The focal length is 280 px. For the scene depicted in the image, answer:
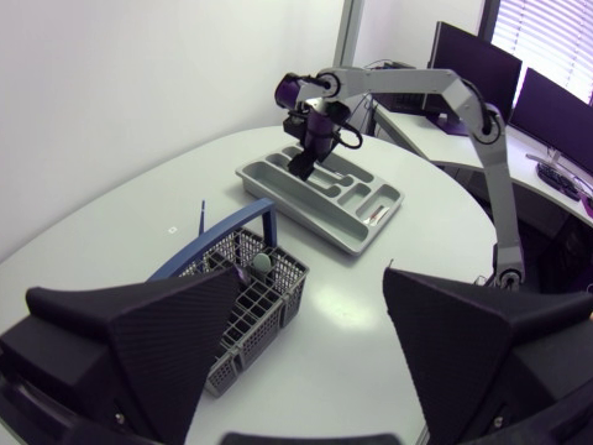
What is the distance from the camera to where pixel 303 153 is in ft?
1.746

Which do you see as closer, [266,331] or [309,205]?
[266,331]

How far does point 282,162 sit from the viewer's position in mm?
760

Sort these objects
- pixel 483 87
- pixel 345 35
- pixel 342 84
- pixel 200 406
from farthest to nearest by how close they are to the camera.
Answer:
pixel 483 87 → pixel 345 35 → pixel 342 84 → pixel 200 406

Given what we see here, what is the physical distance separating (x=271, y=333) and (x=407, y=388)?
0.781ft

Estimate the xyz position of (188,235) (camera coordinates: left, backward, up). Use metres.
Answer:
(0.233, -0.573, -0.030)

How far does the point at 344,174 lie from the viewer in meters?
0.801

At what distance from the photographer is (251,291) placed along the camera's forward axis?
1.168 feet

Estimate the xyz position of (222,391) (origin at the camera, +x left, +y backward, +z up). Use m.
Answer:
(0.106, -0.339, -0.242)

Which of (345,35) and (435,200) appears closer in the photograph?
(435,200)

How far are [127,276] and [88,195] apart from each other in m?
0.320

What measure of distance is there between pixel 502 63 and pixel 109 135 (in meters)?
1.756

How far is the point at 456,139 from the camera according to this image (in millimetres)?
1210

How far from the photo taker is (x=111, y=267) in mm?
478

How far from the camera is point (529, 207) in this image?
1756 mm

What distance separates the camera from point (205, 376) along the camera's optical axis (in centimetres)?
8.1

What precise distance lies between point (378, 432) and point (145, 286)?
41.7cm

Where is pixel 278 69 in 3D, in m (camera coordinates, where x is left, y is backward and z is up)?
(0.077, -0.992, 0.602)

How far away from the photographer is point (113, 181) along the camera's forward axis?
66.0cm

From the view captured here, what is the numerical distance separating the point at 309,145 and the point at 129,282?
17.38 inches

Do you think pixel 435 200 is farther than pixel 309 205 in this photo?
Yes

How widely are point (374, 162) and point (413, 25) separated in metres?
1.585

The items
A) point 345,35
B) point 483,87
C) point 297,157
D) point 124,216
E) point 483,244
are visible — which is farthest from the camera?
point 483,87
